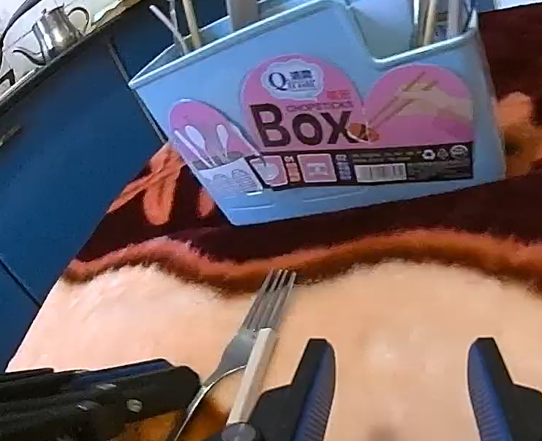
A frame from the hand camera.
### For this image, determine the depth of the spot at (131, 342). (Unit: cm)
25.9 cm

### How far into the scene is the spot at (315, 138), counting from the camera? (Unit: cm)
22.4 cm

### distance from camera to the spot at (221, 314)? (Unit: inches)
9.1 in

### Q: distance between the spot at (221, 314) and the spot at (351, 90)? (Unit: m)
0.129 m

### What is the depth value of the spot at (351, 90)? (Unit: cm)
19.7 cm

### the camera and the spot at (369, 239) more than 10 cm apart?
yes

